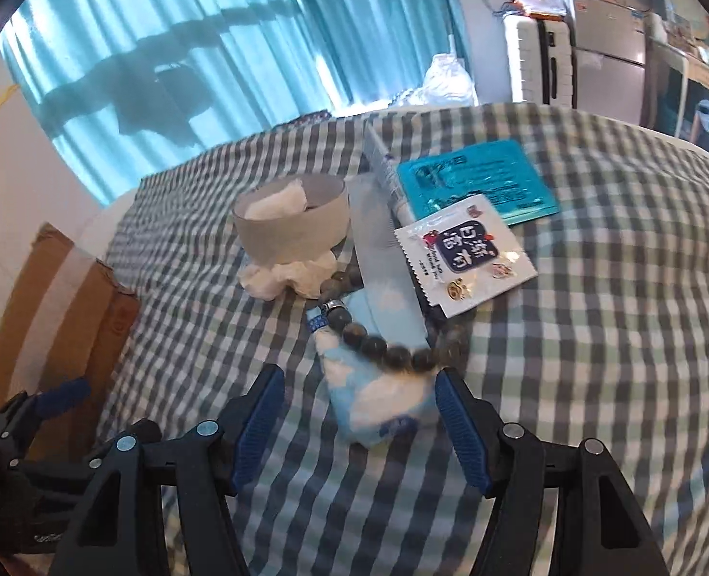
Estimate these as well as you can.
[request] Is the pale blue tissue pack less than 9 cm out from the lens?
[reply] nope
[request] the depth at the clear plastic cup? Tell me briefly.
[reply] I'd need a view that shows the clear plastic cup, and this one doesn't.
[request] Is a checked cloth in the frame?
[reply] yep
